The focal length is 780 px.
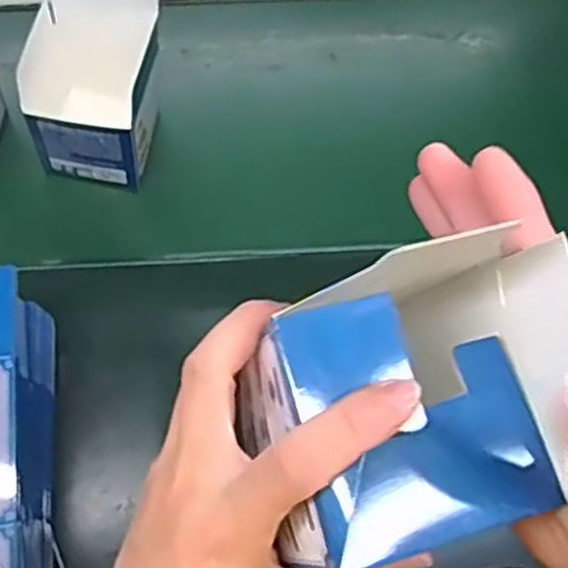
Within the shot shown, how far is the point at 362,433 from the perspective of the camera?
23.3cm

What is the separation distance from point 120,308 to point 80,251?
0.087m

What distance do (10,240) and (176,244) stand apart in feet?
0.464

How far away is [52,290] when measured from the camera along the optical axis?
569 mm

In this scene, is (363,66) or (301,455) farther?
(363,66)

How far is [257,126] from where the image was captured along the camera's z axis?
698 mm

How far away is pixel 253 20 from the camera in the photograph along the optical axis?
0.690 meters

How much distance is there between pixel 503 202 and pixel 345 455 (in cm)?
10.0

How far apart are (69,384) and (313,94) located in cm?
34.0

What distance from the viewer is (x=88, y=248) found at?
64.5 centimetres

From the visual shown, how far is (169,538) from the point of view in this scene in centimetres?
25.4

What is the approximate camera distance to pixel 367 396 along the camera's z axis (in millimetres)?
236

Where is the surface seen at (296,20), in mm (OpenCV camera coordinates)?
(9, -237, 691)

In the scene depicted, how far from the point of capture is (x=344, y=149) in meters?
0.724

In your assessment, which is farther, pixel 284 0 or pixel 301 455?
pixel 284 0

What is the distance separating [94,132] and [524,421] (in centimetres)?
39.3

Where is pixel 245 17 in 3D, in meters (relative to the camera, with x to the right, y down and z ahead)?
(-0.037, -0.241, 0.690)

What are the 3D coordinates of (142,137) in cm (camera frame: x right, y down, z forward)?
(-11.4, -11.7, 60.3)

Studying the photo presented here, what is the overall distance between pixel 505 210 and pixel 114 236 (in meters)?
0.443

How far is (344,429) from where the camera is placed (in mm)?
232
